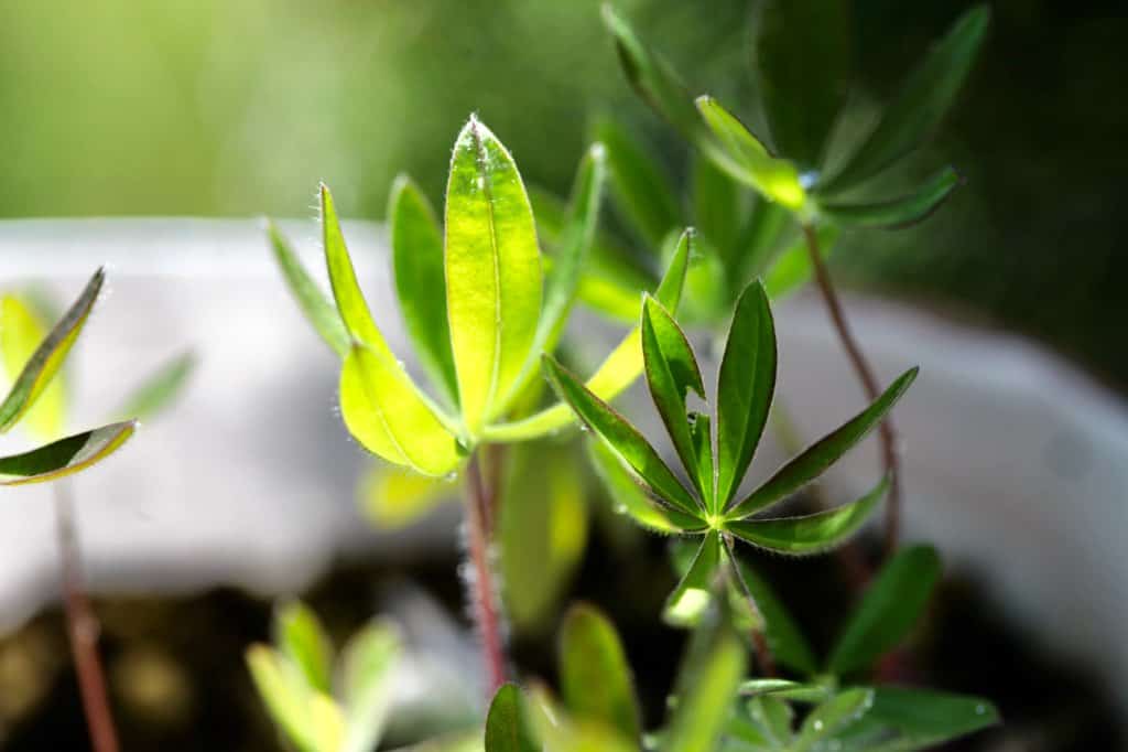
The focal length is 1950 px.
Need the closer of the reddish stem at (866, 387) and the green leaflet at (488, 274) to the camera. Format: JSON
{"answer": "green leaflet"}
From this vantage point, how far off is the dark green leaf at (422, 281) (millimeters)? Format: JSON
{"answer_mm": 172}
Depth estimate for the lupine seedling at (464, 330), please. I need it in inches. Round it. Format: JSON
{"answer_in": 6}
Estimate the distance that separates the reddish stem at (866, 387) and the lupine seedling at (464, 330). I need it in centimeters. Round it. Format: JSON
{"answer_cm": 4}
